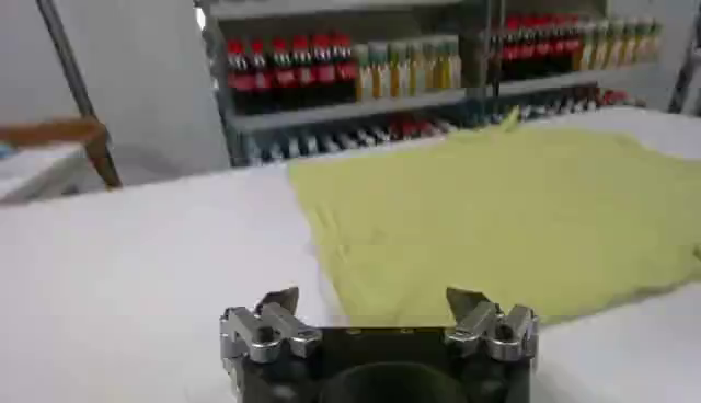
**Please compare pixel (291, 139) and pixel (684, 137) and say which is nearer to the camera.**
Pixel (684, 137).

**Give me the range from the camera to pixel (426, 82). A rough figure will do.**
Around 5ft.

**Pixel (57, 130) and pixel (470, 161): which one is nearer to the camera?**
Pixel (470, 161).

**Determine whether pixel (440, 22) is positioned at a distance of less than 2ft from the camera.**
Nope.

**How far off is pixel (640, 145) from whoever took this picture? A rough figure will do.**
Around 2ft.

